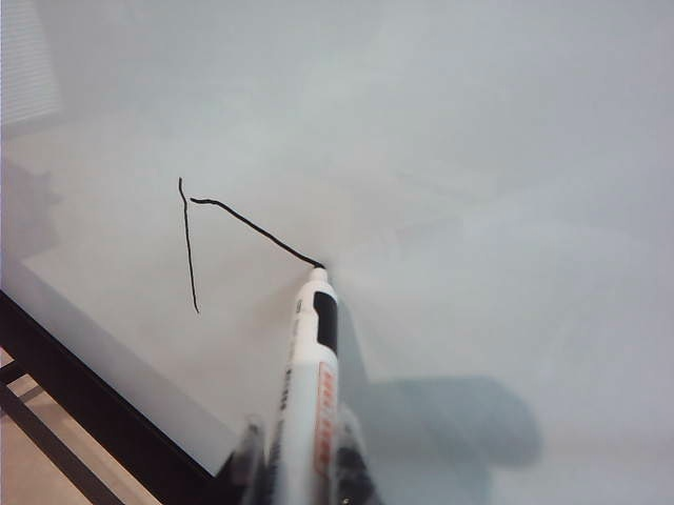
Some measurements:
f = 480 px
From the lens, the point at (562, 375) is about 142 millimetres away.
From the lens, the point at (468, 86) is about 123 millimetres away.
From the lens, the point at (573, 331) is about 134 millimetres away.
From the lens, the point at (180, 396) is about 335 millimetres away.
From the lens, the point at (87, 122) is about 250 millimetres away.
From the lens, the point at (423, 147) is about 137 millimetres away.
